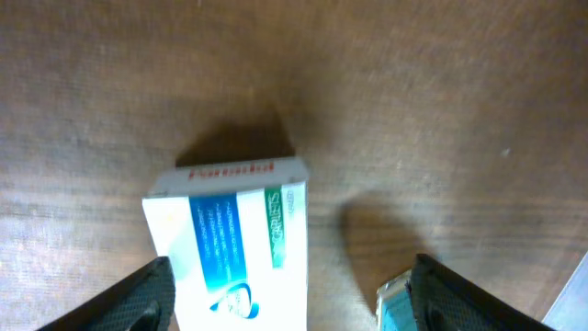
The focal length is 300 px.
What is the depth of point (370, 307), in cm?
15.6
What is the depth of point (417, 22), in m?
0.107
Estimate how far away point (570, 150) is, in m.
0.135
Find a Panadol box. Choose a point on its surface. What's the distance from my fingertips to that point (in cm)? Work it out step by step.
Where the fingertips would meet: at (293, 271), depth ≈ 9.5 cm
Panadol box: at (225, 210), depth ≈ 9.4 cm
Ahead = object depth - fingertip depth = 9.4 - 9.5 = -0.1 cm
Right of the fingertips ≈ -2.1 cm
Down from the fingertips ≈ -2.0 cm
Total distance = √(ahead² + right² + down²) = √((-0.1)² + (-2.1)² + (-2.0)²) = 2.9 cm
